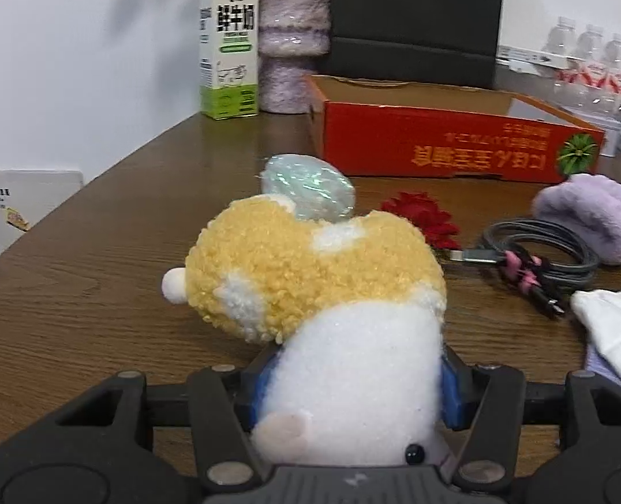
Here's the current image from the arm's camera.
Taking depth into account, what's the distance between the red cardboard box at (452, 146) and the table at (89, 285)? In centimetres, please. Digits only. 33.5
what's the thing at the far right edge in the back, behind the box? It's a group of clear plastic bottles with red and white labels.
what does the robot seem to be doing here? It seems to be gripping a yellow and white plush toy, probably to pick it up or move it.
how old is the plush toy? Can't tell from the photo.
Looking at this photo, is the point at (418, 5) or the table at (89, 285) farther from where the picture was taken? point at (418, 5)
